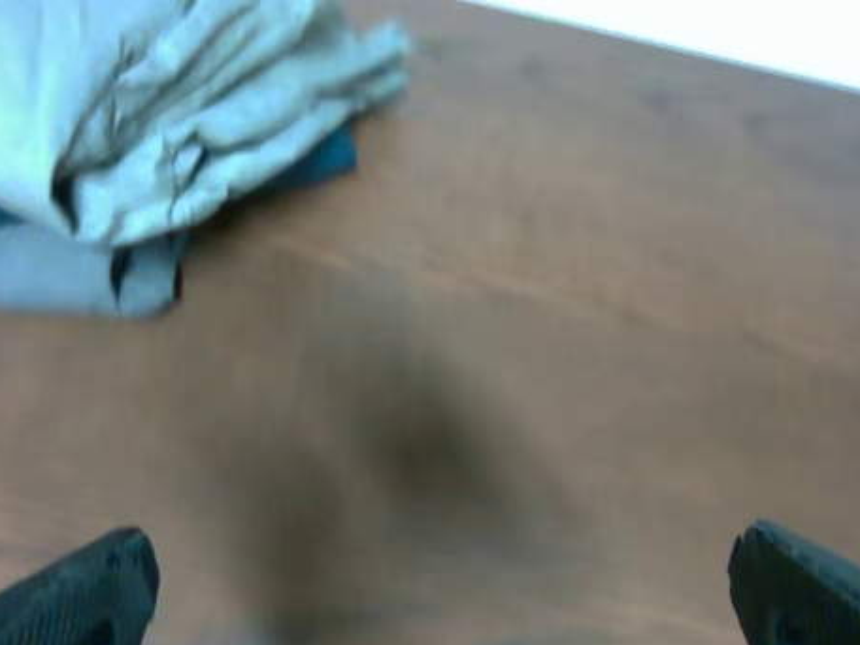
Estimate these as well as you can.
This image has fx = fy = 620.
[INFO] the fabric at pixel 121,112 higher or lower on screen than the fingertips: higher
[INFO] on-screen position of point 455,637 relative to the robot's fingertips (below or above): below
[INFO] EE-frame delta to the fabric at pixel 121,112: 0.144 m left; 0.045 m up; 0.217 m forward
